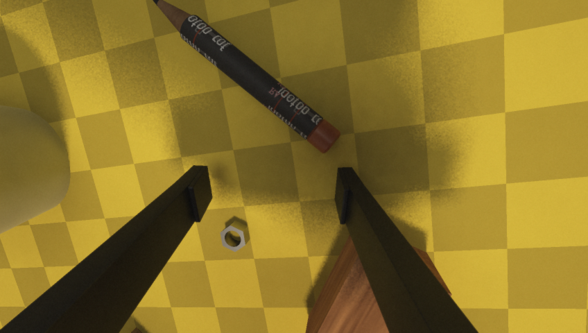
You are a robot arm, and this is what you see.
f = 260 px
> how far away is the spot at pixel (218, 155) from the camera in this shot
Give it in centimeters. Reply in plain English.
About 13.3 centimetres from the camera.
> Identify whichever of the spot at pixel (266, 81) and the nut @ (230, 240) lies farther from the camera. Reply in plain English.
I think the nut @ (230, 240).
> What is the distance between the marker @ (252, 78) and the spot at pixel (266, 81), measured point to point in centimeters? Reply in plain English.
I get 0.6 centimetres.
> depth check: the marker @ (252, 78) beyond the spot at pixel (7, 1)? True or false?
false
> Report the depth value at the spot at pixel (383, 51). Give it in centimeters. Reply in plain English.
10.9 centimetres or so.
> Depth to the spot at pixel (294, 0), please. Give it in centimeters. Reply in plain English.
It's about 11.2 centimetres away.
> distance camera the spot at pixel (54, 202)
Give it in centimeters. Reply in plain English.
The camera is 15.2 centimetres from the spot at pixel (54, 202).
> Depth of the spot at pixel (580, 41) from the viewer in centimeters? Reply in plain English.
I'd estimate 9.6 centimetres.
